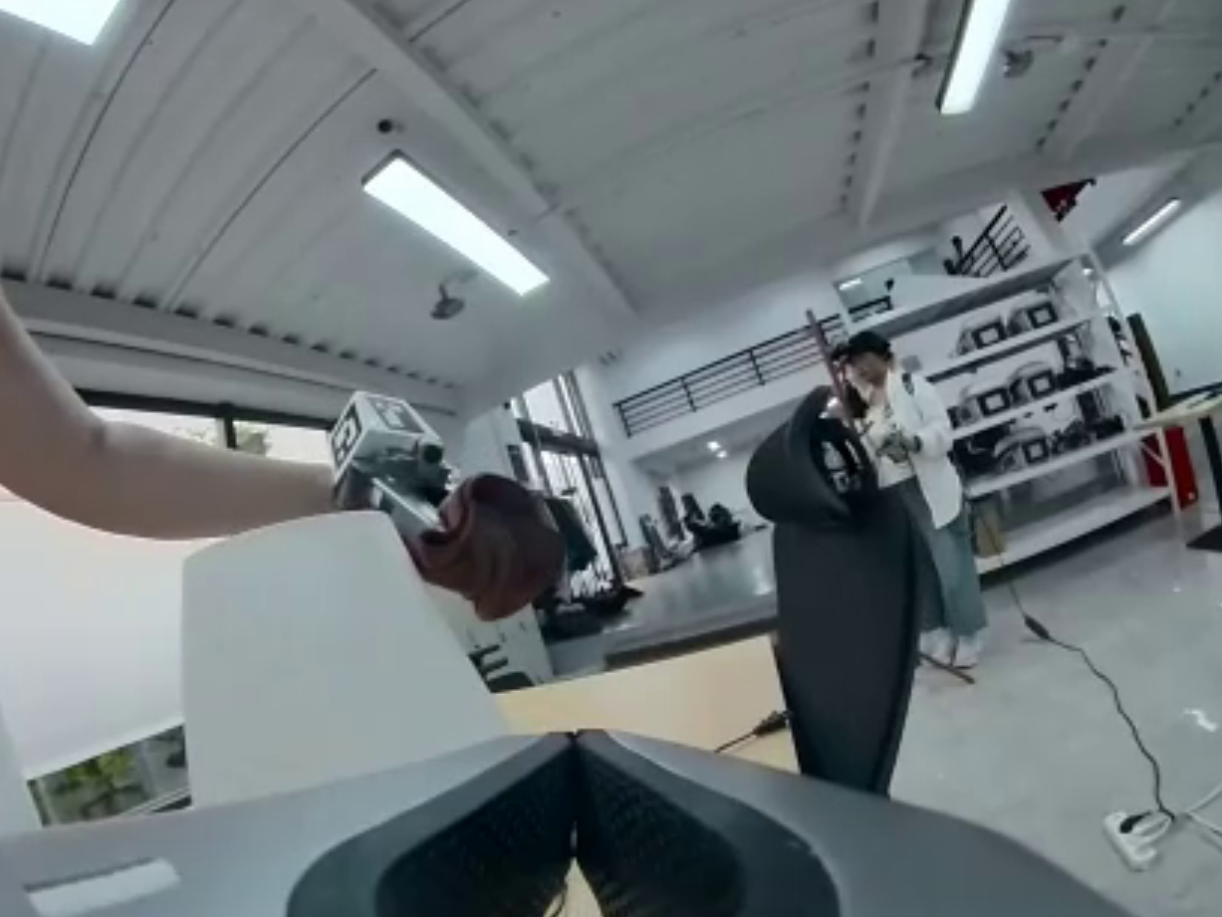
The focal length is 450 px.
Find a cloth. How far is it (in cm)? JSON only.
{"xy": [497, 551], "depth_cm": 29.9}
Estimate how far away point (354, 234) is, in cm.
191.0
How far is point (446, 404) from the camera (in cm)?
390.9
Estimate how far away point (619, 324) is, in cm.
347.7
